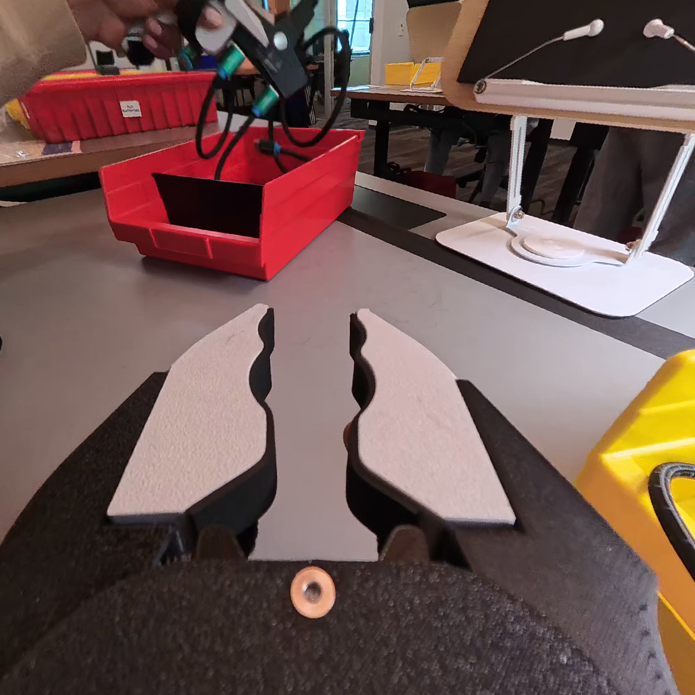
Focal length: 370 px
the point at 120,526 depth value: 5.9 centimeters
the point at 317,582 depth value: 5.3 centimeters
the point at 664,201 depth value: 35.3 centimeters
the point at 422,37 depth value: 181.7 centimeters
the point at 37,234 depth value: 48.7 centimeters
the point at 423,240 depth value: 47.6 centimeters
